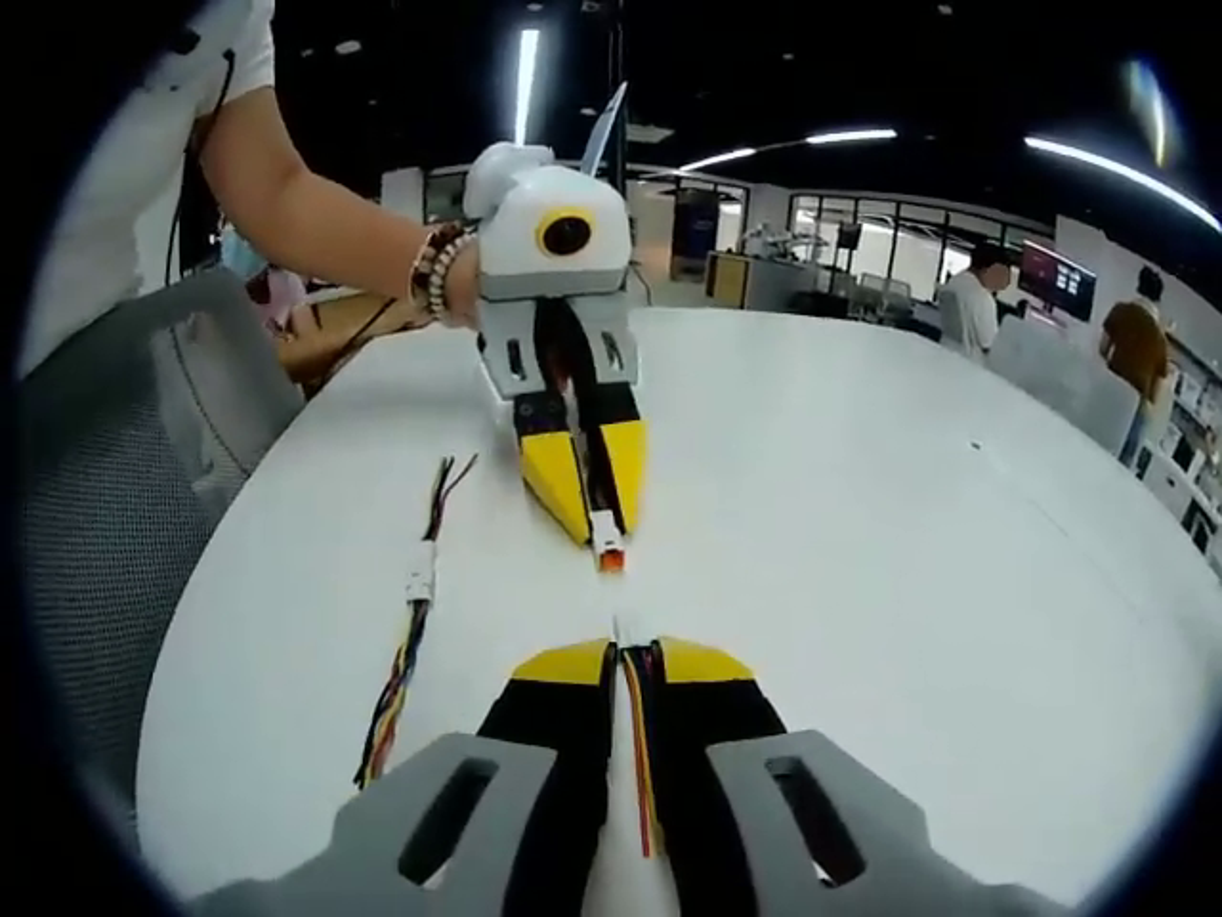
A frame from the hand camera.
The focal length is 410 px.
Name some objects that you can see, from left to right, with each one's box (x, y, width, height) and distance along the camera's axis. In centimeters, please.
- beaded bracelet: [411, 222, 64, 97]; 21.3 cm
- computer monitor: [836, 224, 25, 28]; 355.2 cm
- white office chair: [934, 288, 38, 67]; 156.1 cm

